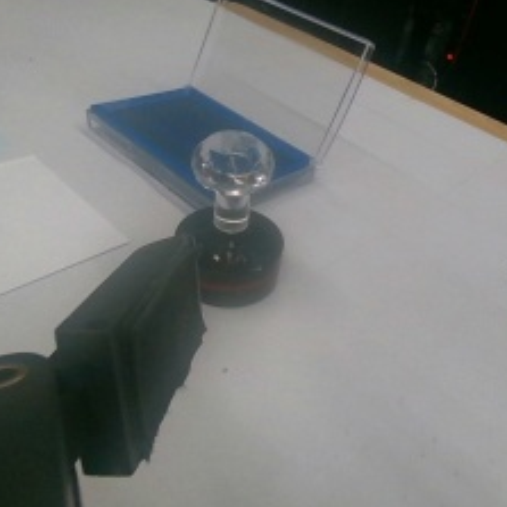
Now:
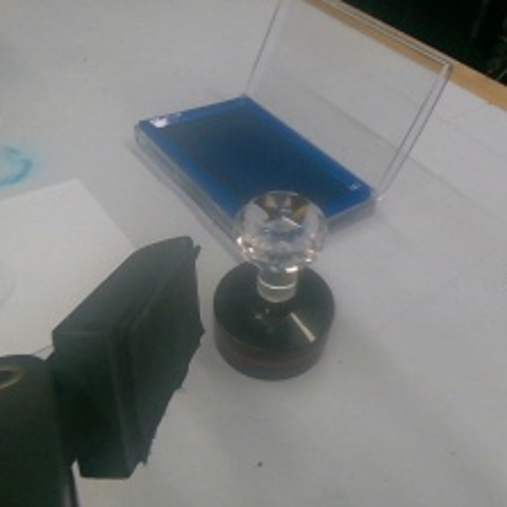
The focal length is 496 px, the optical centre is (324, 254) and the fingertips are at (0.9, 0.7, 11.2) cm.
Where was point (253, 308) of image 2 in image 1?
[215, 252]
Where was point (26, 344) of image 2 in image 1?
out of view
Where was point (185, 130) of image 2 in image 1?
[135, 112]
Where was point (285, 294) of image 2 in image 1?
[239, 227]
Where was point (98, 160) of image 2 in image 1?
[52, 140]
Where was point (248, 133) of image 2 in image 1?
[195, 115]
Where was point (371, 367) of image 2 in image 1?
[320, 295]
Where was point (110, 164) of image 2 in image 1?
[64, 144]
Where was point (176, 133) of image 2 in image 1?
[127, 114]
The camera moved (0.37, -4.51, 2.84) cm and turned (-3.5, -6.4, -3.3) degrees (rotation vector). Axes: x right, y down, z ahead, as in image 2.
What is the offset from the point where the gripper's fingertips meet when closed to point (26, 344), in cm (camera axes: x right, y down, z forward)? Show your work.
Match in image 1: out of view, so can't triangulate
Depth ≈ 20.6 cm
Right of the camera = (x − centre x) × depth / focal length = (26 − 324) × 20.6 / 496 = -12.4 cm
Down from the camera = (y − centre y) × depth / focal length = (344 − 254) × 20.6 / 496 = 3.7 cm
Offset = (right, down, depth) − fingertips = (-12.4, 3.7, 20.6) − (0.9, 0.7, 11.2) = (-13.3, 3.0, 9.4) cm
Is that point where the fingertips would close? no
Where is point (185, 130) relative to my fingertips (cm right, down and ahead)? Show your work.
Match in image 1: (135, 112)
Lens distortion: small
Corrected for the turn = (135, 112) rotated by (3.5, 6.4, 3.3) degrees = (202, 75)
Shift in y = 75 − 130 = -55 px
Pixels from centre = 75 − 254 = -179 px
Depth = (focal length × move down − pixels from centre × move ahead) / shift = (496 × (-4.51) − (-179) × 2.84) / (-55) = (-2236.96 − (-508.36)) / (-55) = -1728.6 / (-55) = 31.4 cm
Right of the camera = (x − centre x) × depth / focal length = (185 − 324) × 31.4 / 496 = -8.8 cm
Down from the camera = (y − centre y) × depth / focal length = (130 − 254) × 31.4 / 496 = -7.8 cm
Offset = (right, down, depth) − fingertips = (-8.8, -7.8, 31.4) − (0.9, 0.7, 11.2) = (-9.7, -8.5, 20.2) cm
Is that point where the fingertips would close? no
